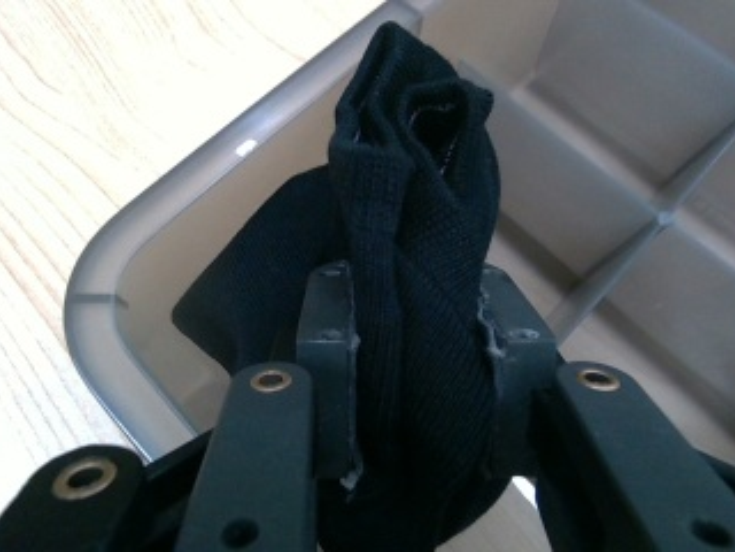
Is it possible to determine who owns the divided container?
The photo does not show who owns the divided container, so this cannot be determined.
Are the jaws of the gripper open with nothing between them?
No, the jaws are holding a dark piece of fabric.
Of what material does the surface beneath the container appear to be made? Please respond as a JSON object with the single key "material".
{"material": "light-coloured wood or a wood-grain laminate"}
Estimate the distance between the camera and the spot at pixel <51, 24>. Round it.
22 cm
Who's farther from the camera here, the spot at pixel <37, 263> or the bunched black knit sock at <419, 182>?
the spot at pixel <37, 263>
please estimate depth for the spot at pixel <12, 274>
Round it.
18 cm
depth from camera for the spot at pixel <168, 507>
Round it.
6 cm
